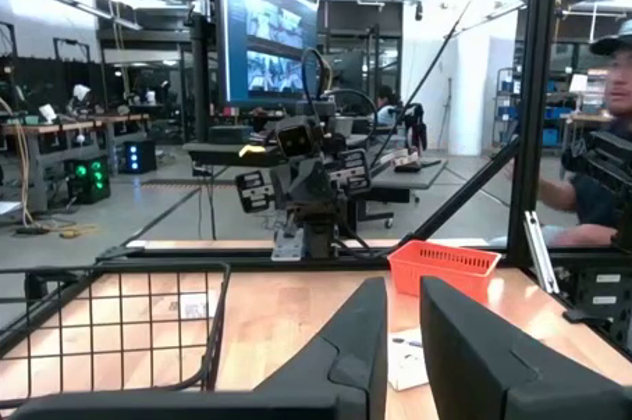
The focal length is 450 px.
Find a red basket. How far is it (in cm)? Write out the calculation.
Location: (411, 263)
Opposite edges: (390, 263), (490, 280)
Span in pixels = sqrt((490 - 390)^2 + (280 - 263)^2) = 101 px
Physical span: about 14.8 cm
Depth = focal length * physical span / span in pixels = 450 * 14.8 / 101 = 65.9 cm
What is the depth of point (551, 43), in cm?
71.3
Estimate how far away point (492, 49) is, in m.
4.681
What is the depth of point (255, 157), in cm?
131.4
